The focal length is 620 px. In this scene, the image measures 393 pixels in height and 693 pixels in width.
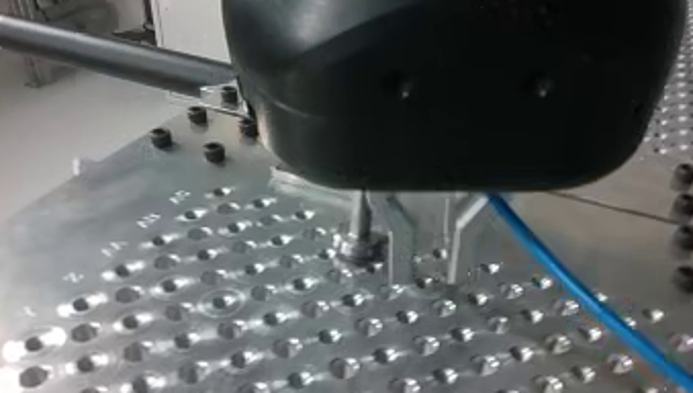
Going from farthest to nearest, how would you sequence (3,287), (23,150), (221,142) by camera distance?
1. (23,150)
2. (221,142)
3. (3,287)

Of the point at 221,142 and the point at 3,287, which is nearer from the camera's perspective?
the point at 3,287

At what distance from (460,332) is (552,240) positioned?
0.075 m

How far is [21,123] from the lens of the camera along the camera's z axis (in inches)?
71.51

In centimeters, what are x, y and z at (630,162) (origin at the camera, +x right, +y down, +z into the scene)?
(14.6, -1.7, 31.4)

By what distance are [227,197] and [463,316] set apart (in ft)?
0.384

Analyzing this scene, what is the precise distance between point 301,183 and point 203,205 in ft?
0.143

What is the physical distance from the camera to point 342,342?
0.655 ft

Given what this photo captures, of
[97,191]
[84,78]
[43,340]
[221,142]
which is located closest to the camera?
[43,340]

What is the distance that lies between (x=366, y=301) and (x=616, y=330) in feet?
0.281

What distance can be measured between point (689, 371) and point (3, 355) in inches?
8.45

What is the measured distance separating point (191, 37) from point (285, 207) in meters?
1.667

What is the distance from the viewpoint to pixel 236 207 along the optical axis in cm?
26.8

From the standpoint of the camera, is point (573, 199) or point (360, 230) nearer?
point (360, 230)

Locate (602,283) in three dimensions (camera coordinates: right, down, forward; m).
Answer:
(0.098, 0.033, 0.231)

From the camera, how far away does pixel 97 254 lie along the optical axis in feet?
0.772

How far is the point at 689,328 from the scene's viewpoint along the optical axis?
211 millimetres

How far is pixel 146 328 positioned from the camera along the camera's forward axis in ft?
0.666

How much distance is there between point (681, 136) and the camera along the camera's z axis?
0.345 meters

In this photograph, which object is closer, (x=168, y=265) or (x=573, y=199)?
(x=168, y=265)

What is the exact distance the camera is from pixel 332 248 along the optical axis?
24.4 centimetres

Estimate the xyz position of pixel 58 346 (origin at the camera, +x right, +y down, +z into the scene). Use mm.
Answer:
(-88, 46, 195)

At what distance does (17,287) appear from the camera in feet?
0.719
